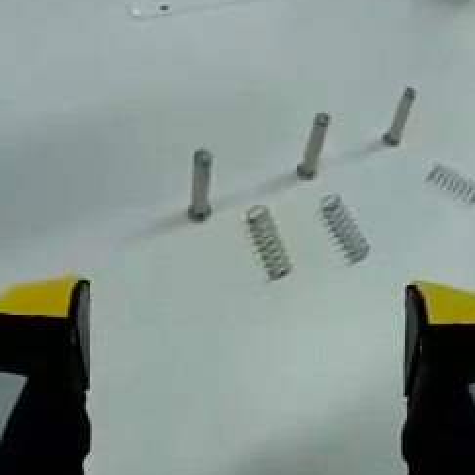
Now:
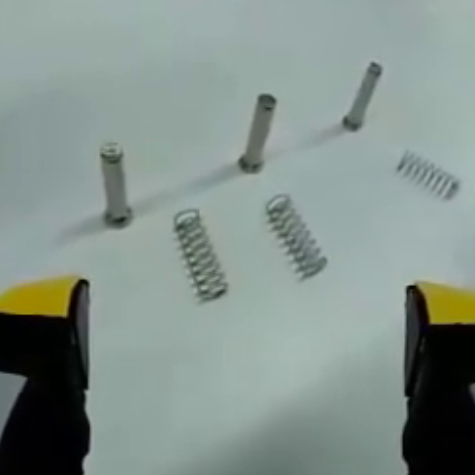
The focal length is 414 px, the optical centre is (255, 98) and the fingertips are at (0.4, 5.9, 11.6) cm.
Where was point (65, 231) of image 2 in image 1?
[151, 225]
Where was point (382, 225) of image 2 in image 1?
[415, 224]
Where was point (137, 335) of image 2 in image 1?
[209, 316]
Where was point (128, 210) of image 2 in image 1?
[207, 207]
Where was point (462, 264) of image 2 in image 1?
out of view
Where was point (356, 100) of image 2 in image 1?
[394, 119]
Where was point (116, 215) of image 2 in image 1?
[197, 211]
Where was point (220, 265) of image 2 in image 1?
[285, 250]
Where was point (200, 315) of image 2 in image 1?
[266, 294]
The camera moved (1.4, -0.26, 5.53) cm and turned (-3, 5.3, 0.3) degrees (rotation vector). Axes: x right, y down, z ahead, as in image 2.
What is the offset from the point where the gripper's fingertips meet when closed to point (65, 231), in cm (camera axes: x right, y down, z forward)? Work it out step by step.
Match in image 1: (151, 225)
Lens distortion: too large to triangulate
Estimated depth ≈ 21.2 cm
Right of the camera ≈ -10.9 cm
Down from the camera ≈ 7.7 cm
Offset = (right, down, depth) - fingertips = (-10.9, 7.7, 21.2) - (0.4, 5.9, 11.6) = (-11.3, 1.8, 9.6) cm
Between the fingers? no
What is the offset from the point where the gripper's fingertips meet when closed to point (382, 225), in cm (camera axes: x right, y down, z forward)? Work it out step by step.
Match in image 1: (415, 224)
Lens distortion: too large to triangulate
Estimated depth ≈ 25.8 cm
Right of the camera ≈ 8.5 cm
Down from the camera ≈ 8.5 cm
Offset = (right, down, depth) - fingertips = (8.5, 8.5, 25.8) - (0.4, 5.9, 11.6) = (8.1, 2.6, 14.2) cm
Between the fingers? no
